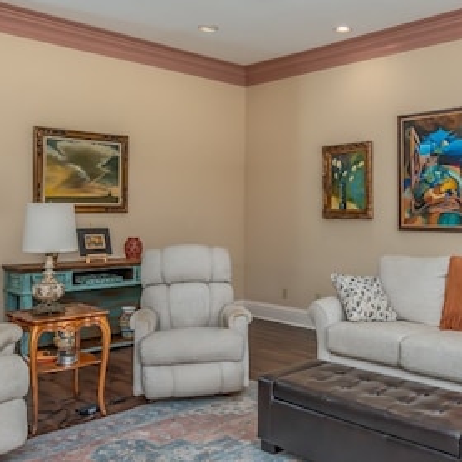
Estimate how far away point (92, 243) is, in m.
5.22
